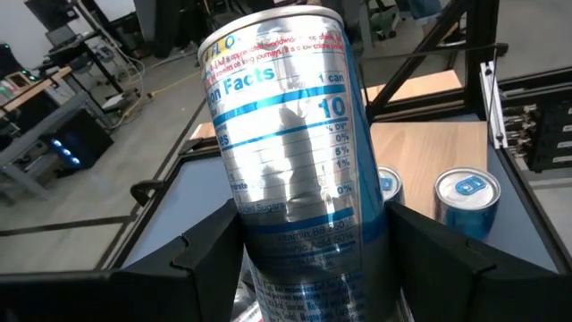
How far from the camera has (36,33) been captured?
3.36 m

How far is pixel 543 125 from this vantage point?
625mm

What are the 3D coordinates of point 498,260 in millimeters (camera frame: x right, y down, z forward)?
(45, 21, 62)

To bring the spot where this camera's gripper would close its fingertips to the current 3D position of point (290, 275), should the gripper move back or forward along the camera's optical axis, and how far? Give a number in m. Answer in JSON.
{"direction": "back", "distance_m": 0.021}

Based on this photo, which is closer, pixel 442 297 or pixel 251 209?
pixel 442 297

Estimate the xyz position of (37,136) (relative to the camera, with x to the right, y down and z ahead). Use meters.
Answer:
(-2.378, -0.248, 2.713)

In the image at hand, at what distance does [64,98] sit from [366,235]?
4.15 metres

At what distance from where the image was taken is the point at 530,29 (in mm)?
2221

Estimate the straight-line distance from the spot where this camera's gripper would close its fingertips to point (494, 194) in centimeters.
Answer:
21.5

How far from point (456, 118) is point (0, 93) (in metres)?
3.30

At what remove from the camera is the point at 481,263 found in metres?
0.06

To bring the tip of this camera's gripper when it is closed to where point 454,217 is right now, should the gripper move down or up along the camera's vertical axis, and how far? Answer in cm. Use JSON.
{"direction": "down", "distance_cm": 3.0}

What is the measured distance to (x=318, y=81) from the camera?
0.09 metres

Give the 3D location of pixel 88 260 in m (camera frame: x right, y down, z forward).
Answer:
(-1.441, 0.704, 2.056)

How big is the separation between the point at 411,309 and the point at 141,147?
3.52 metres

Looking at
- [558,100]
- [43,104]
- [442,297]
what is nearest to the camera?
[442,297]

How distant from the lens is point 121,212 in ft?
7.59

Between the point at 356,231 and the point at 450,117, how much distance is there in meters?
0.61

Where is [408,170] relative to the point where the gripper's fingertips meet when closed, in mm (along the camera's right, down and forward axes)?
(191, -6, 374)

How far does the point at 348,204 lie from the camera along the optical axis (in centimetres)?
8.7

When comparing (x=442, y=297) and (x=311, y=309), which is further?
(x=311, y=309)

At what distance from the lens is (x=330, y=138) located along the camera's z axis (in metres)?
0.09

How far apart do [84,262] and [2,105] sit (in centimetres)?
144.2

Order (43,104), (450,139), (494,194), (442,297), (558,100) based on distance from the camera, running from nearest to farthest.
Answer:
(442,297)
(494,194)
(450,139)
(558,100)
(43,104)

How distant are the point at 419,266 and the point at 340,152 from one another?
0.125 ft

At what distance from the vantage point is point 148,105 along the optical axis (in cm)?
409.8

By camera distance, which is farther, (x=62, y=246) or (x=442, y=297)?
(x=62, y=246)
